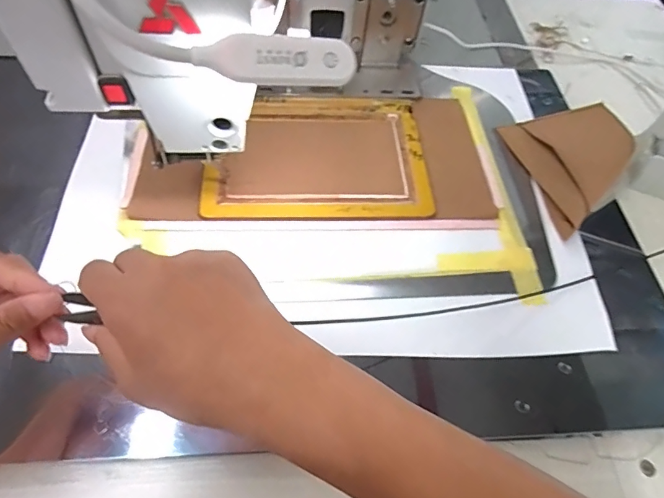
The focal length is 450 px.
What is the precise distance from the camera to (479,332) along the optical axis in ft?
1.245

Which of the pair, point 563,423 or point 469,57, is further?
point 469,57

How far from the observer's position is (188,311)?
0.218m

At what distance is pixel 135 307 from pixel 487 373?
282 millimetres

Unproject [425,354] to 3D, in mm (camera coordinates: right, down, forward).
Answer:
(78, 88, 377)

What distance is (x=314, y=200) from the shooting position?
1.462 feet

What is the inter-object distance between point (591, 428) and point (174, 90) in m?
0.405

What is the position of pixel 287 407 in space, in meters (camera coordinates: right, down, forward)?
(-0.021, 0.073, 0.208)

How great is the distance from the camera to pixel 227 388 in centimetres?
21.0

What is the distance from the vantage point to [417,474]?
20.3 cm

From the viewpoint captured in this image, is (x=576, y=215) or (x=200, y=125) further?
(x=576, y=215)

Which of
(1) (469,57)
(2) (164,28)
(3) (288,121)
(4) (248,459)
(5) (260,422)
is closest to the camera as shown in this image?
(5) (260,422)

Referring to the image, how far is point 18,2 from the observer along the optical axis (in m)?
0.267

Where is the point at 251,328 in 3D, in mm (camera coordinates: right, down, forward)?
(-40, 40, 226)

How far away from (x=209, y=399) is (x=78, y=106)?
24.5cm

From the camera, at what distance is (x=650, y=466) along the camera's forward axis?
1.179 ft

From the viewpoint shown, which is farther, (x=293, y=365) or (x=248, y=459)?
(x=248, y=459)

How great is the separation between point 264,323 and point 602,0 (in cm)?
85.3

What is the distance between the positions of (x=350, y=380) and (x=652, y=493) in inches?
11.77

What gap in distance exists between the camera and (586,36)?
0.704 metres

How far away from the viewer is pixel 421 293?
40.6 centimetres

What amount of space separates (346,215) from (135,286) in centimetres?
25.3

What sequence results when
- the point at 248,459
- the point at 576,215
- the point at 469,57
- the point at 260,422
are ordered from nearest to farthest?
the point at 260,422 → the point at 248,459 → the point at 576,215 → the point at 469,57
